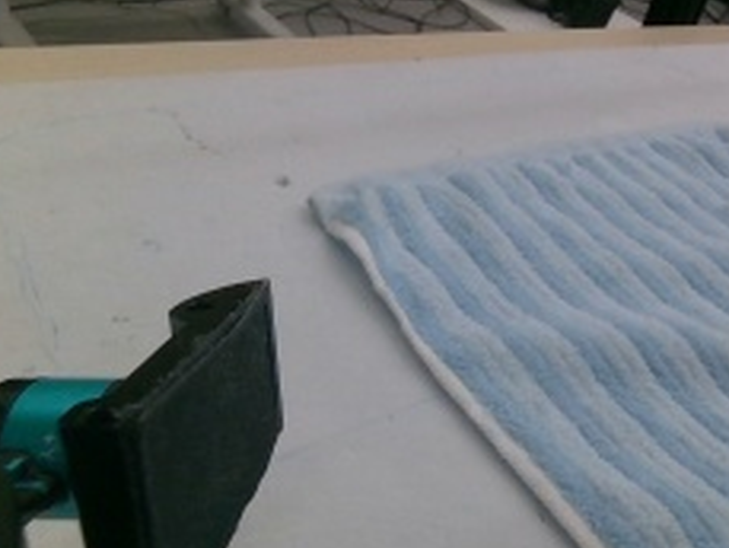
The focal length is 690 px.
**please estimate depth for the spot at pixel column 189, row 176
Use cm. Round it. Don't use digits.**
Twenty-seven centimetres

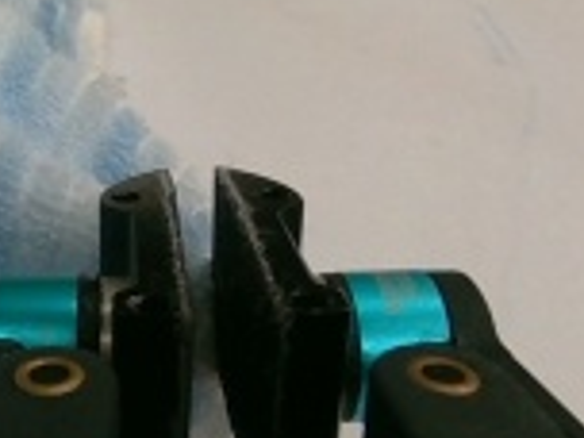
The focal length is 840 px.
**please estimate depth for the spot at pixel column 416, row 386
Use cm. Round it. Don't use digits.**
Seven centimetres

